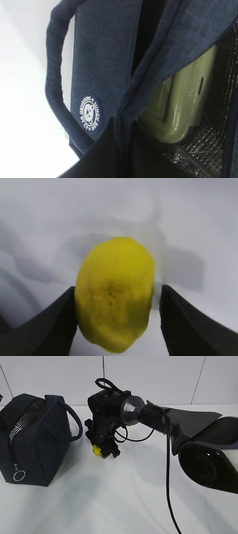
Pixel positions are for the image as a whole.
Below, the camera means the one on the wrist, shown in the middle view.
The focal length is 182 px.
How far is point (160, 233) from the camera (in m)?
0.111
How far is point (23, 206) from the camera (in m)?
0.132
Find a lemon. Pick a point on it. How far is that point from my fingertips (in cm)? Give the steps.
Where the fingertips would meet: at (118, 298), depth: about 12.1 cm
Lemon: at (115, 292), depth: about 8.7 cm
Forward = object depth - fingertip depth = 8.7 - 12.1 = -3.4 cm
Right of the fingertips: about -0.1 cm
Down from the fingertips: about -1.0 cm
Total distance = sqrt(forward^2 + right^2 + down^2) = sqrt((-3.4)^2 + (-0.1)^2 + (-1.0)^2) = 3.5 cm
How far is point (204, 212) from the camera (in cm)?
10.1
